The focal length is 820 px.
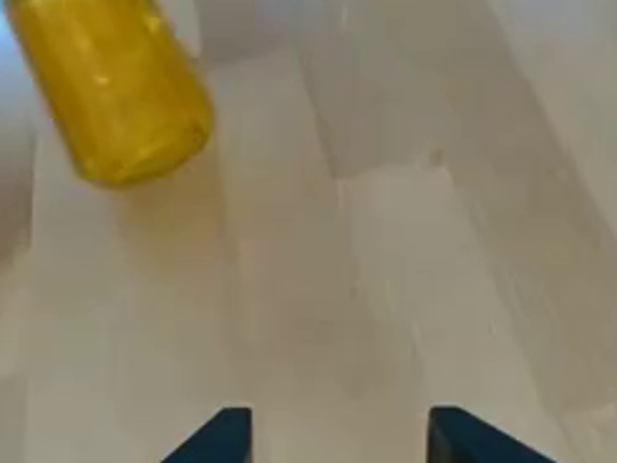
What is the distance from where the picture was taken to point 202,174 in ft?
1.219

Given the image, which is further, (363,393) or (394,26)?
(394,26)

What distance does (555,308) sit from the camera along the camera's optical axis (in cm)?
29.4

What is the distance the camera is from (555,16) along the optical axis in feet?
1.290

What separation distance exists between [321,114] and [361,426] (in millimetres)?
159

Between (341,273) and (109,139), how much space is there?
0.104m

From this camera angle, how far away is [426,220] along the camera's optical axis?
0.330 meters

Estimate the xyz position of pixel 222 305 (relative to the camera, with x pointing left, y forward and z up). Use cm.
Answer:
(3.5, 32.3, -3.0)

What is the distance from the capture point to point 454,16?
0.407 metres

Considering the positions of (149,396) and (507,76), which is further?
(507,76)

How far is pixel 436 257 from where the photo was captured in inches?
12.51

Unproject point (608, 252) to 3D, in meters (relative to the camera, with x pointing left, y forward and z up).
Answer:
(-0.109, 0.305, -0.008)

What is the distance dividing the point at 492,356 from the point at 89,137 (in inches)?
6.76

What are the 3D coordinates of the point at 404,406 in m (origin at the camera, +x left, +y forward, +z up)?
(-0.033, 0.280, -0.061)

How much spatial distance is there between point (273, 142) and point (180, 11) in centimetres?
12.7

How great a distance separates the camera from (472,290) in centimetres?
30.5

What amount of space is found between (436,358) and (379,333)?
2.4cm

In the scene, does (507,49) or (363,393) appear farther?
(507,49)

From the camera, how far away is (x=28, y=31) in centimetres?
30.2

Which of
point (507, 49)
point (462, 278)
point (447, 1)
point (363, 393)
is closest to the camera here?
point (363, 393)

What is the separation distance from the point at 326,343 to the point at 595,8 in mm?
210

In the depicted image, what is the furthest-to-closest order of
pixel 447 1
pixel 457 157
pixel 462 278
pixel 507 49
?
pixel 447 1, pixel 507 49, pixel 457 157, pixel 462 278

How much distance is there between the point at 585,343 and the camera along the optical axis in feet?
0.929
